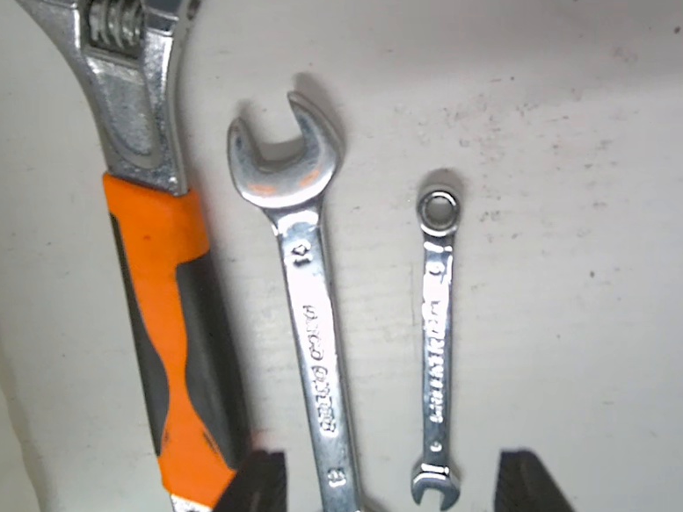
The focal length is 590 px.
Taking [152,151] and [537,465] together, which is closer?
[537,465]

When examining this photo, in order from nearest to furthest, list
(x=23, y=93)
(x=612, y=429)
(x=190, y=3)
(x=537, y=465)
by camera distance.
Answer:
(x=537, y=465)
(x=190, y=3)
(x=23, y=93)
(x=612, y=429)

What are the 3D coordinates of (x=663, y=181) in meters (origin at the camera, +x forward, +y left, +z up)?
(0.147, -0.083, 0.018)

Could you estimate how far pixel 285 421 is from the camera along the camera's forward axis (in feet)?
0.632

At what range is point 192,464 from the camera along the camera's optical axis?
185mm

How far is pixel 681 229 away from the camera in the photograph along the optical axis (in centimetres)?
15.2

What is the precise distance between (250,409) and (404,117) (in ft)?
0.319

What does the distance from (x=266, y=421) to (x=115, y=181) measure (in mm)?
83

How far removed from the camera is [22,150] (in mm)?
166

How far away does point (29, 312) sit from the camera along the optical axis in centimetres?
18.7

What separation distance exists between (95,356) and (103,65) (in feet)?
0.285

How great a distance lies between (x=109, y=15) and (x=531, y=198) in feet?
0.373

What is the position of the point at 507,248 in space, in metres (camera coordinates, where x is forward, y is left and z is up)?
(0.160, -0.046, 0.003)

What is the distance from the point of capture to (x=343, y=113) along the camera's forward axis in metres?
0.151

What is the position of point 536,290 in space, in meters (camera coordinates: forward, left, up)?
(0.164, -0.054, -0.008)

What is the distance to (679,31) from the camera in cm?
13.2

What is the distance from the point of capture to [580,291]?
6.40 inches

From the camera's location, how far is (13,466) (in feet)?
0.666

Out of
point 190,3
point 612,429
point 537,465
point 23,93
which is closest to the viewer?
point 537,465

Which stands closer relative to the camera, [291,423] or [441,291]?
[441,291]

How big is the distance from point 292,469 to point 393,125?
108 mm

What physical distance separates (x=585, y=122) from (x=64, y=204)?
14.3 centimetres

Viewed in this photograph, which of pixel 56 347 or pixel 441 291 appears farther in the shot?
pixel 56 347
